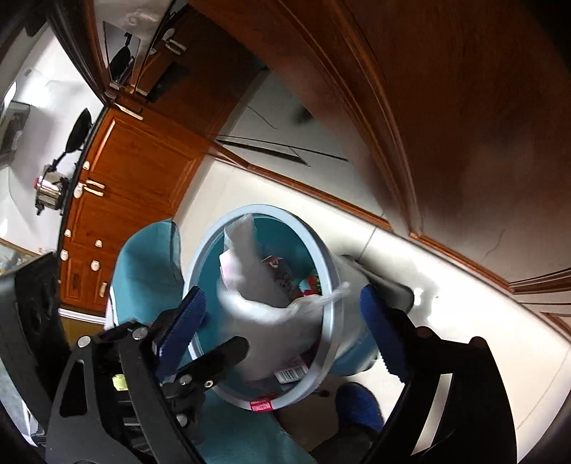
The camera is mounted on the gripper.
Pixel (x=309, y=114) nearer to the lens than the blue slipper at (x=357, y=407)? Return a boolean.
True

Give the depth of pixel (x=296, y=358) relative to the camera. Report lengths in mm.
219 mm

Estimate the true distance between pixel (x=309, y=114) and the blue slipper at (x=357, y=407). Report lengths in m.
0.616 m

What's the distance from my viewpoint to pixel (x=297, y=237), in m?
0.274 m

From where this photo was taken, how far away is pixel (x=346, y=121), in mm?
148 mm

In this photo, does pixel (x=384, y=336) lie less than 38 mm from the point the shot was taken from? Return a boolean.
False

